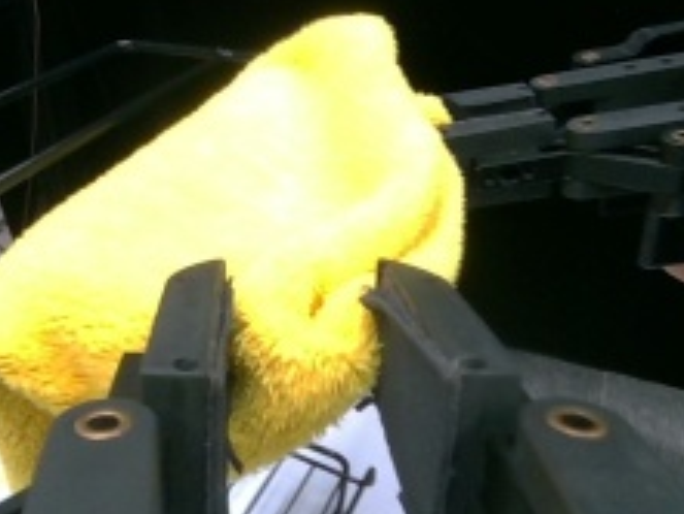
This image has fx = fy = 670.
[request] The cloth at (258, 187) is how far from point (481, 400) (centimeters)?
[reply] That's roughly 9 cm.
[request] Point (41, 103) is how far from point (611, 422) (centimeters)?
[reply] That's roughly 131 cm.
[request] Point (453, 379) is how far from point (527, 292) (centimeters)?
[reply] That's roughly 127 cm.
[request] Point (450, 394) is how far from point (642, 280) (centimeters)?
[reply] That's roughly 122 cm.
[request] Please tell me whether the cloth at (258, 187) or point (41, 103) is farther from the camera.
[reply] Probably point (41, 103).
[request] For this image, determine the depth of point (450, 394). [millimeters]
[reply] It's 77 mm away.
